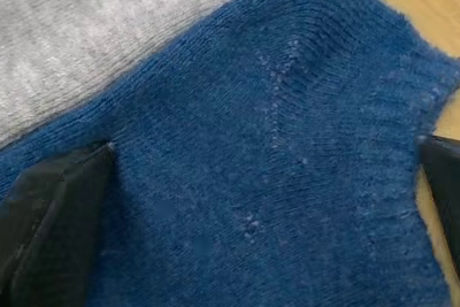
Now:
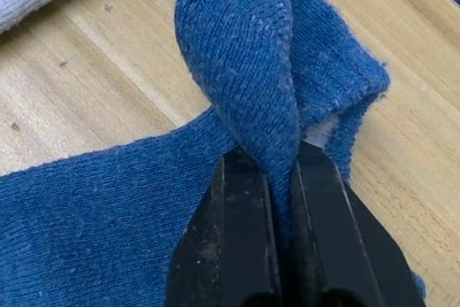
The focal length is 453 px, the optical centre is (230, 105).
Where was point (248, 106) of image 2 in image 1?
moved
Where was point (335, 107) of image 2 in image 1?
moved
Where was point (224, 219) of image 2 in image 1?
on the gripper
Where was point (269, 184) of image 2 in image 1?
on the gripper
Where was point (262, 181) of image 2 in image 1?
on the gripper
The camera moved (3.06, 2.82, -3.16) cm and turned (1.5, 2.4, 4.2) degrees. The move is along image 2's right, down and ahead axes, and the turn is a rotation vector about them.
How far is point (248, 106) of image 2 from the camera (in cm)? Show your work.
Match in image 1: it moved, so can't triangulate
Depth by eye ≈ 8.3 cm
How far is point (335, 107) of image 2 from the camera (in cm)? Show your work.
Match in image 1: it moved, so can't triangulate
Depth by eye ≈ 10.1 cm
